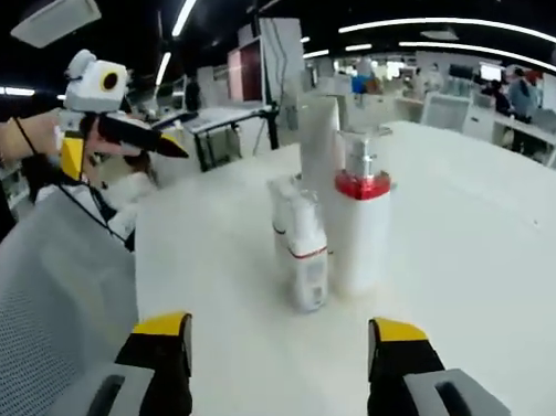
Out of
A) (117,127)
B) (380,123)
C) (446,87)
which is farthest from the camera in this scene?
(446,87)

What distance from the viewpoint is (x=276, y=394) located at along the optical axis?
144 millimetres

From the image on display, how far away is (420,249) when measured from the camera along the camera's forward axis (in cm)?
26.0

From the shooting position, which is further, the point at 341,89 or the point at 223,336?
the point at 341,89

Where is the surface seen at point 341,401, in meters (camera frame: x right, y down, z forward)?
(0.049, 0.151, 0.131)

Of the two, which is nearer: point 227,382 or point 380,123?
point 227,382

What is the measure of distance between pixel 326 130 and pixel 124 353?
19.3cm

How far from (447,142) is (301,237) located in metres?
0.79

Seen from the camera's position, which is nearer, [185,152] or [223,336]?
[223,336]

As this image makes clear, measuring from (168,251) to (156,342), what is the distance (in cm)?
28.6

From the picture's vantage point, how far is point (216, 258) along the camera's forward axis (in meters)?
0.31

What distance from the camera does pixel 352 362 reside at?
16.0 centimetres

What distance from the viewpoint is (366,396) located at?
0.423 ft

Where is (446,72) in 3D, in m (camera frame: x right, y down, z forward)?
(3.847, -3.156, 3.642)

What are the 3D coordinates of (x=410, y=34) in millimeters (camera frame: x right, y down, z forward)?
(3167, -4202, 3763)

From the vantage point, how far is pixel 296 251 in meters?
0.18

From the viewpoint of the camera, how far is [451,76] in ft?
11.72

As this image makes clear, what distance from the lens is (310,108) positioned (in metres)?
0.19

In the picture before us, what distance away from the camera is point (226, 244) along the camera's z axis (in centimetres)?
33.2

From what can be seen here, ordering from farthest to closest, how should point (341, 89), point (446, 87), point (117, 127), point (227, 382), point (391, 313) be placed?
point (446, 87)
point (341, 89)
point (117, 127)
point (391, 313)
point (227, 382)

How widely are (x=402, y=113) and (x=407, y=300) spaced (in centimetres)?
261.1

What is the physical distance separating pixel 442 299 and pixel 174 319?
0.814 ft

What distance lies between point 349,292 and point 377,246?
0.205ft
